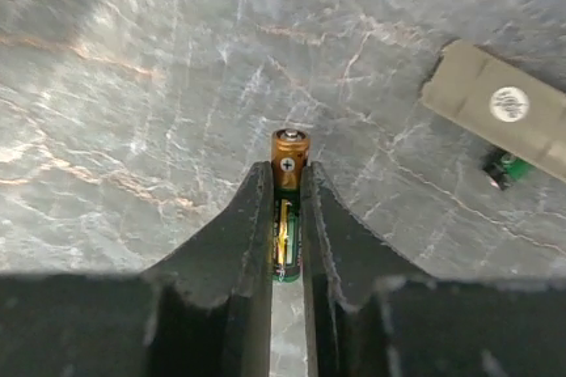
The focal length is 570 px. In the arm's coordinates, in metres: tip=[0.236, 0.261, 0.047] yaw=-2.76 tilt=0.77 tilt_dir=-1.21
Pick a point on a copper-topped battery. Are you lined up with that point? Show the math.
Copper-topped battery: at (287, 140)
Spot straight below the gripper: (286, 145)
Gap right in the image ~ 0.000 m
Gap up in the image ~ 0.008 m
Image right, in the arm's axes = (cos(yaw), sin(yaw)) = (cos(-2.76), sin(-2.76)) = (-0.928, -0.372)
Image up, in the arm's axes = (-sin(yaw), cos(yaw)) = (0.372, -0.928)
Move = gap right * image right + gap up * image up = 0.000 * (-0.928, -0.372) + 0.008 * (0.372, -0.928) = (0.003, -0.007) m
Target = tip + move = (0.236, 0.261) + (0.003, -0.007) = (0.239, 0.254) m
Length of the move = sqrt(0.003**2 + (-0.007)**2) = 0.008 m
Lined up (within 0.02 m)? 0.008 < 0.02, so yes
